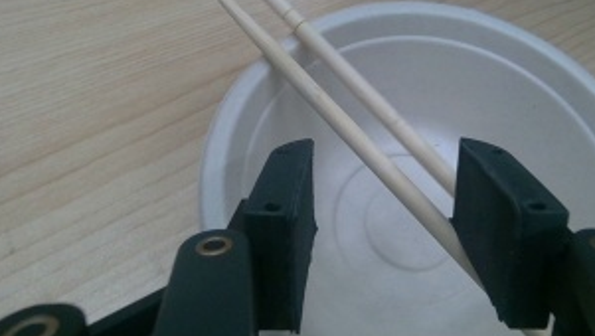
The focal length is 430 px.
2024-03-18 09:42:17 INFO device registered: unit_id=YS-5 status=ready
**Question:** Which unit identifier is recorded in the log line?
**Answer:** The recorded unit identifier is YS-5.

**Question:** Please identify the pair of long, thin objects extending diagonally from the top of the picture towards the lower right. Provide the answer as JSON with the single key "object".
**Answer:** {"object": "chopsticks"}

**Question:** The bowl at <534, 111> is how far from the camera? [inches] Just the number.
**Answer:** 5.7

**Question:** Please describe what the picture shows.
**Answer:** A pair of chopsticks rests across a white bowl on a wooden surface, with the black fingers of a gripper in the foreground.

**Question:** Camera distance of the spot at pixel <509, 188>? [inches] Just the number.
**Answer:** 3.0

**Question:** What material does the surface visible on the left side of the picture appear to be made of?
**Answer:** Light-coloured wood

